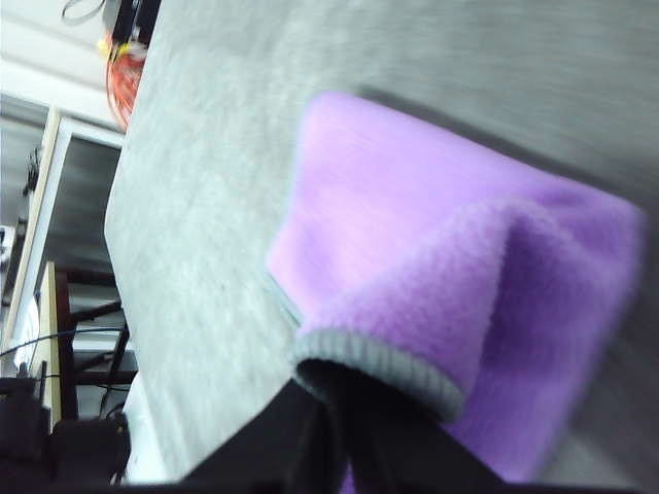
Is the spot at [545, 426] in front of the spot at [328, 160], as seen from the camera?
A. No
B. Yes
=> B.
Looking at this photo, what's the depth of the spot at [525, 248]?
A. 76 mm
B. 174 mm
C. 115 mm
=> C.
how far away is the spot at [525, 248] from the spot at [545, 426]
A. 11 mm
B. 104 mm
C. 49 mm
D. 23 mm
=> C.
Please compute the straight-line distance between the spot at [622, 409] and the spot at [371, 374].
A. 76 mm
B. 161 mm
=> A.
